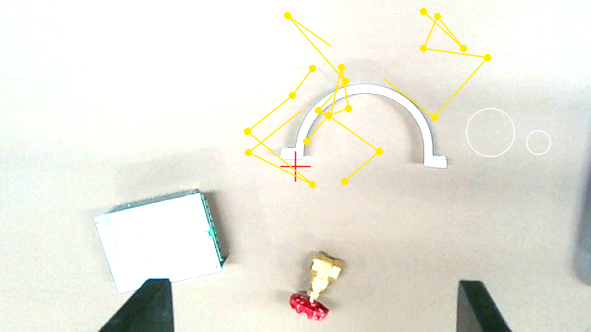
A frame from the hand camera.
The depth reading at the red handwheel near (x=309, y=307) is 595 mm.
